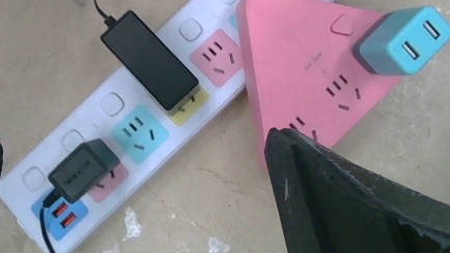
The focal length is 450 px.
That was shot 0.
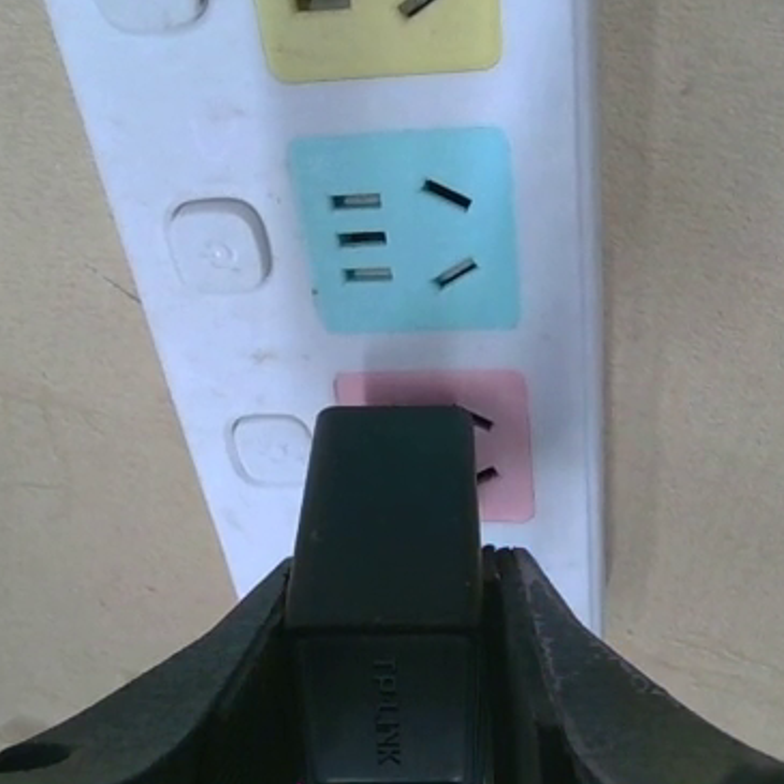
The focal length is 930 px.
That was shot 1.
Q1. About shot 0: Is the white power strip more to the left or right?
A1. Left

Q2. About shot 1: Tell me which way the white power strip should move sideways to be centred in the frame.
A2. Right

